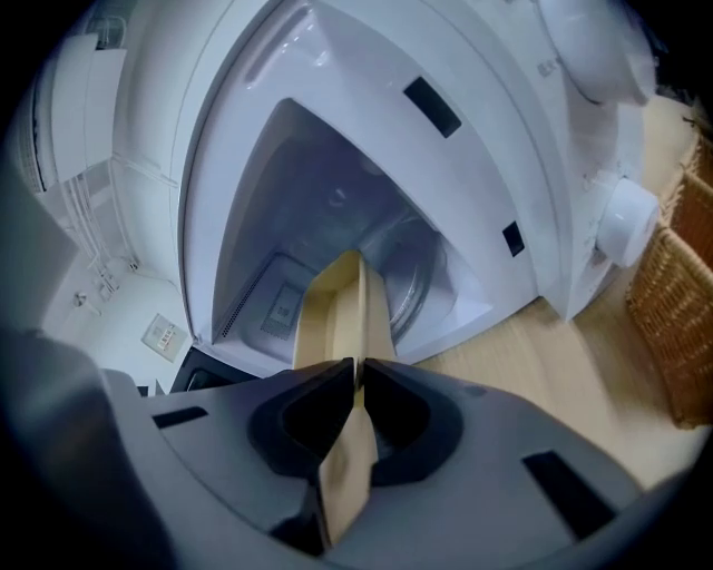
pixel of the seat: not found
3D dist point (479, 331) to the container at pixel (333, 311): 17.4 cm
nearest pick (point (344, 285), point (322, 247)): point (344, 285)
